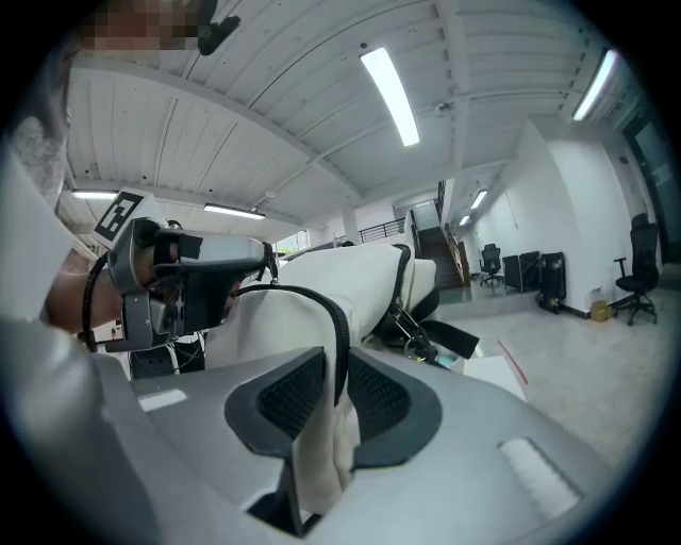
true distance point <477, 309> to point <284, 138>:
403 centimeters.
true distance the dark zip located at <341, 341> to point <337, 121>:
231 centimeters.
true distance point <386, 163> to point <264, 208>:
268 centimeters.
